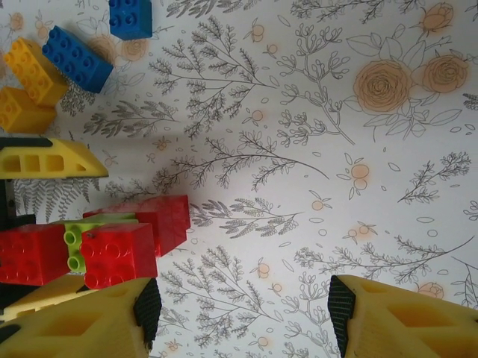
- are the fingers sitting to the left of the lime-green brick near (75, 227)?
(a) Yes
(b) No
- (b) No
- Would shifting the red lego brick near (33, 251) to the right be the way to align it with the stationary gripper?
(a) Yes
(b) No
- (a) Yes
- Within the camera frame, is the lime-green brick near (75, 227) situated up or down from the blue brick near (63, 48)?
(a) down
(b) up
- (a) down
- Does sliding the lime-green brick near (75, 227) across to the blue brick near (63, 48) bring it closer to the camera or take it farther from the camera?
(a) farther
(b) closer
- (a) farther
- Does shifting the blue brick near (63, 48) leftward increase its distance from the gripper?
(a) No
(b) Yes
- (b) Yes
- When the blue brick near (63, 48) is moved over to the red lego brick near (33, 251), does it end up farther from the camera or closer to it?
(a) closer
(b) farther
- (a) closer
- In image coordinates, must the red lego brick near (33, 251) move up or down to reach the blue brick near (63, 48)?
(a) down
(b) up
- (b) up
